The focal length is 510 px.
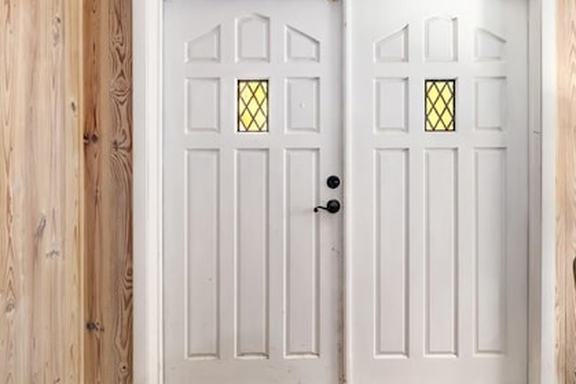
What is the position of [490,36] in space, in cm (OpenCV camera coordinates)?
(98, -76, 237)

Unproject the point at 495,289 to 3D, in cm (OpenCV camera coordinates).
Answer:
(101, 48, 242)

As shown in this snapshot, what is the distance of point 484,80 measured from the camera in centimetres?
238

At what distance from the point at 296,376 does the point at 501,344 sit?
1.01m

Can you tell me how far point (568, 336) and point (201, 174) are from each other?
6.23 feet

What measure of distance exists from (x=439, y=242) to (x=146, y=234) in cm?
138

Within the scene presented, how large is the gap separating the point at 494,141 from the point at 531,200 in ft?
1.09

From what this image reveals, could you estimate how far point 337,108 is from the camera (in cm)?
247

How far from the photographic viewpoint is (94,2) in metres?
2.45

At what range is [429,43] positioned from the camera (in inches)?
94.9

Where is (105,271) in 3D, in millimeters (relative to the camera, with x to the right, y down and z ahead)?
(-837, 366, 2512)

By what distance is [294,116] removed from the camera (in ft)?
8.17

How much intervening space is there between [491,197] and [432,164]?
33 cm

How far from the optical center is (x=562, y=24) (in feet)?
7.25

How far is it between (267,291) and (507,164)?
4.33ft

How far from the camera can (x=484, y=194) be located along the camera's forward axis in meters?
2.41

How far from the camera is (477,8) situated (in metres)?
2.37

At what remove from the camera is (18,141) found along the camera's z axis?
2076mm
